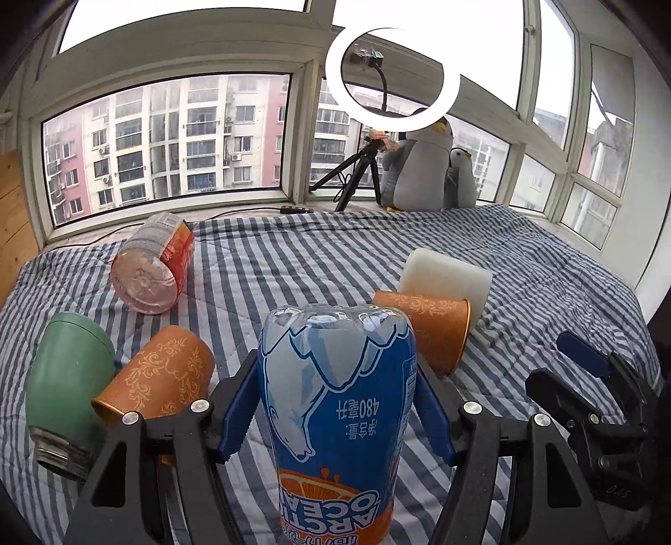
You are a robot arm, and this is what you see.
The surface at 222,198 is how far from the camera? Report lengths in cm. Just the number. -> 51.3
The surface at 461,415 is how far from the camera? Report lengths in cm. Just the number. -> 7.2
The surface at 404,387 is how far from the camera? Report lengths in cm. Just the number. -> 8.3
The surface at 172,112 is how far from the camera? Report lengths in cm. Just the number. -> 36.7
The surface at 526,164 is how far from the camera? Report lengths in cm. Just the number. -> 87.8
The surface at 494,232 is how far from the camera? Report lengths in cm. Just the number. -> 57.1
